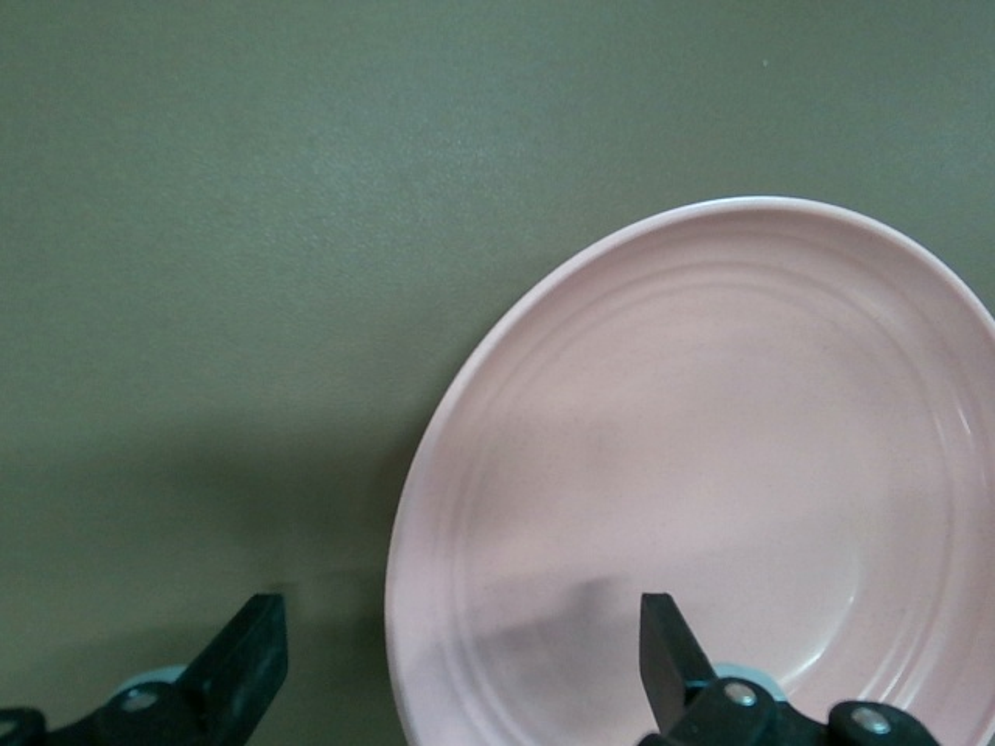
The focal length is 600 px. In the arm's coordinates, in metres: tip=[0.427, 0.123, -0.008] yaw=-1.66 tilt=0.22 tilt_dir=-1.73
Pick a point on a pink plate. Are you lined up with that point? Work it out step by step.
Pink plate: at (734, 412)
Spot straight below the gripper: (464, 607)
Gap right in the picture ≈ 0.082 m
Gap up in the picture ≈ 0.049 m
Picture right, in the arm's axes = (cos(yaw), sin(yaw)) = (cos(-1.66), sin(-1.66)) = (-0.089, -0.996)
Picture up, in the arm's axes = (-sin(yaw), cos(yaw)) = (0.996, -0.089)
Move = gap right × picture right + gap up × picture up = 0.082 × (-0.089, -0.996) + 0.049 × (0.996, -0.089) = (0.042, -0.086) m
Goal = tip + move = (0.427, 0.123) + (0.042, -0.086) = (0.469, 0.037) m
Distance to move = √(0.042² + (-0.086)²) = 0.096 m
Lined up (within 0.02 m)? 0.096 ≥ 0.02, so no
